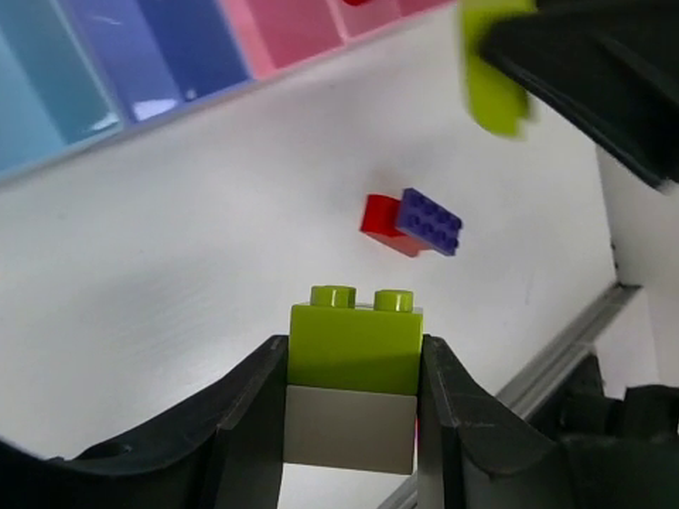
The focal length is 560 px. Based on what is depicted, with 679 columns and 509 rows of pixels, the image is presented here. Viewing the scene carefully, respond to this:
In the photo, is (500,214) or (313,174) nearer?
(313,174)

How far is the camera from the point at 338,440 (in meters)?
0.132

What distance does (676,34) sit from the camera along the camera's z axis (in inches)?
6.27

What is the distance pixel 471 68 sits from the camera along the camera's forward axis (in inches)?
7.67

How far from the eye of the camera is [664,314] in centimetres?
79.3

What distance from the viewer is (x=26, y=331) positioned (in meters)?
0.283

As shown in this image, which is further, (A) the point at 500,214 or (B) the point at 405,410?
(A) the point at 500,214

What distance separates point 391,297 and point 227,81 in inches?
8.31

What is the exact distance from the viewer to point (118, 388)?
0.311 m

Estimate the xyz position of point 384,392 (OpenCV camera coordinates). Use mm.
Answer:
(11, 33, 131)

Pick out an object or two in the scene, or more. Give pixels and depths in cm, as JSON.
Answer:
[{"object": "blue-and-red stacked lego", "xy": [412, 221], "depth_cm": 40.3}, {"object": "yellow-green lego", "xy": [355, 347], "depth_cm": 13.2}]

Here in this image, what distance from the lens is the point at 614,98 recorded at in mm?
172

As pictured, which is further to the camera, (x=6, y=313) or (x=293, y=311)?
(x=6, y=313)

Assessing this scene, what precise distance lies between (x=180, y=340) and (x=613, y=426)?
0.474 m

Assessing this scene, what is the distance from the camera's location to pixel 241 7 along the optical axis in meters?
0.372

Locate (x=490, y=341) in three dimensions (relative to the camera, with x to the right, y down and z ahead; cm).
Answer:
(15.2, 8.8, 54.8)

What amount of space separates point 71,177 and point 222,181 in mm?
89

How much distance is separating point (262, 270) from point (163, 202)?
3.10 inches
